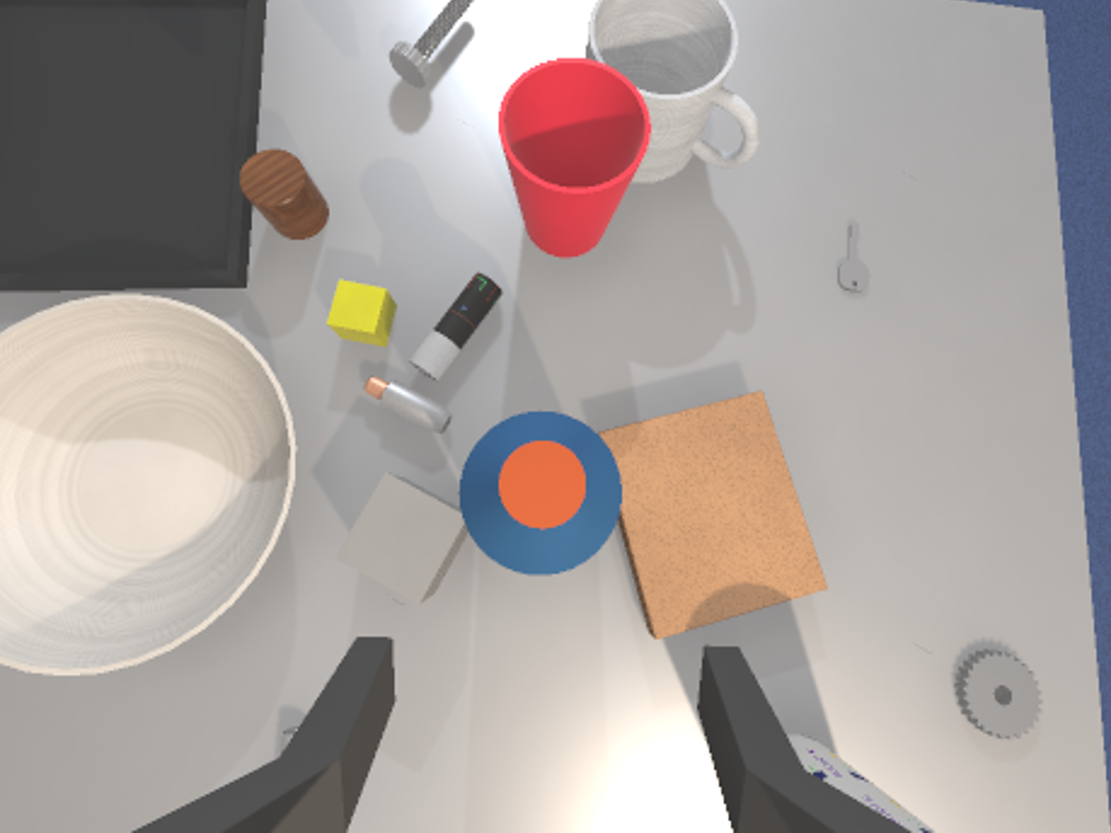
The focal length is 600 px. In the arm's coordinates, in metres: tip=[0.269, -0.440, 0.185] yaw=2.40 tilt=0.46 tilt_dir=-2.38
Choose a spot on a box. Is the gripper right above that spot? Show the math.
Box: pixel (710, 514)
Where the gripper would land: (539, 569)
Offset right in the image ≈ 0.098 m
Offset up in the image ≈ 0.035 m
Image right, in the arm's axes = (cos(yaw), sin(yaw)) = (cos(2.40), sin(2.40)) = (-0.737, 0.675)
Image up, in the arm's axes = (-sin(yaw), cos(yaw)) = (-0.675, -0.737)
Move = offset right × image right + offset up × image up = 0.098 × (-0.737, 0.675) + 0.035 × (-0.675, -0.737) = (-0.096, 0.040) m
Target = tip + move = (0.269, -0.440) + (-0.096, 0.040) = (0.173, -0.400) m
Length of the move = √((-0.096)² + 0.040²) = 0.104 m
Lined up (within 0.02 m)? 0.104 ≥ 0.02, so no
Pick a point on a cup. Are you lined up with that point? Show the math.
Cup: pixel (572, 146)
Where the gripper would land: (539, 569)
Offset right in the image ≈ 0.009 m
Offset up in the image ≈ 0.257 m
Image right, in the arm's axes = (cos(yaw), sin(yaw)) = (cos(2.40), sin(2.40)) = (-0.737, 0.675)
Image up, in the arm's axes = (-sin(yaw), cos(yaw)) = (-0.675, -0.737)
Move = offset right × image right + offset up × image up = 0.009 × (-0.737, 0.675) + 0.257 × (-0.675, -0.737) = (-0.180, -0.183) m
Target = tip + move = (0.269, -0.440) + (-0.180, -0.183) = (0.089, -0.623) m
Length of the move = √((-0.180)² + (-0.183)²) = 0.257 m
Lined up (within 0.02 m)? 0.257 ≥ 0.02, so no
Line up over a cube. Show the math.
Cube: pixel (405, 538)
Where the gripper would land: (539, 569)
Offset right in the image ≈ -0.070 m
Offset up in the image ≈ 0.017 m
Image right, in the arm's axes = (cos(yaw), sin(yaw)) = (cos(2.40), sin(2.40)) = (-0.737, 0.675)
Image up, in the arm's axes = (-sin(yaw), cos(yaw)) = (-0.675, -0.737)
Move = offset right × image right + offset up × image up = -0.070 × (-0.737, 0.675) + 0.017 × (-0.675, -0.737) = (0.040, -0.060) m
Target = tip + move = (0.269, -0.440) + (0.040, -0.060) = (0.309, -0.500) m
Length of the move = √(0.040² + (-0.060)²) = 0.072 m
Lined up before moving (within 0.02 m)? 0.072 ≥ 0.02, so no
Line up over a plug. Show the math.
Plug: pixel (410, 405)
Where the gripper would land: (539, 569)
Offset right in the image ≈ -0.080 m
Offset up in the image ≈ 0.093 m
Image right, in the arm's axes = (cos(yaw), sin(yaw)) = (cos(2.40), sin(2.40)) = (-0.737, 0.675)
Image up, in the arm's axes = (-sin(yaw), cos(yaw)) = (-0.675, -0.737)
Move = offset right × image right + offset up × image up = -0.080 × (-0.737, 0.675) + 0.093 × (-0.675, -0.737) = (-0.004, -0.123) m
Target = tip + move = (0.269, -0.440) + (-0.004, -0.123) = (0.265, -0.563) m
Length of the move = √((-0.004)² + (-0.123)²) = 0.123 m
Lined up before moving (within 0.02 m)? 0.123 ≥ 0.02, so no
